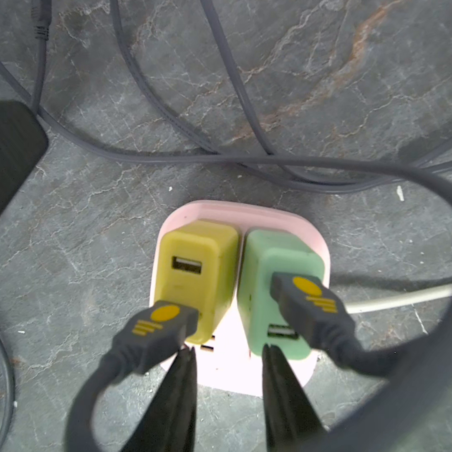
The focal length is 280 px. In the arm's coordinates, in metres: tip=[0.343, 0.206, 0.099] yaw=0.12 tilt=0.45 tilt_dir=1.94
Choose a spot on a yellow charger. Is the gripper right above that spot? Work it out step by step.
Yellow charger: pixel (197, 263)
Spot straight below the gripper: (237, 328)
Offset right in the image ≈ -0.016 m
Offset up in the image ≈ 0.027 m
Image right, in the arm's axes = (cos(yaw), sin(yaw)) = (cos(0.12), sin(0.12)) = (0.993, 0.120)
Image up, in the arm's axes = (-sin(yaw), cos(yaw)) = (-0.120, 0.993)
Move = offset right × image right + offset up × image up = -0.016 × (0.993, 0.120) + 0.027 × (-0.120, 0.993) = (-0.019, 0.025) m
Goal = tip + move = (0.343, 0.206) + (-0.019, 0.025) = (0.324, 0.231) m
Length of the move = √((-0.019)² + 0.025²) = 0.031 m
Lined up (within 0.02 m)? 0.031 ≥ 0.02, so no
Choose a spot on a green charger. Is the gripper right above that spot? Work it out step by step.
Green charger: pixel (261, 298)
Spot straight below the gripper: (237, 328)
Offset right in the image ≈ 0.009 m
Offset up in the image ≈ 0.016 m
Image right, in the arm's axes = (cos(yaw), sin(yaw)) = (cos(0.12), sin(0.12)) = (0.993, 0.120)
Image up, in the arm's axes = (-sin(yaw), cos(yaw)) = (-0.120, 0.993)
Move = offset right × image right + offset up × image up = 0.009 × (0.993, 0.120) + 0.016 × (-0.120, 0.993) = (0.007, 0.017) m
Goal = tip + move = (0.343, 0.206) + (0.007, 0.017) = (0.350, 0.223) m
Length of the move = √(0.007² + 0.017²) = 0.018 m
Lined up (within 0.02 m)? 0.018 < 0.02, so yes
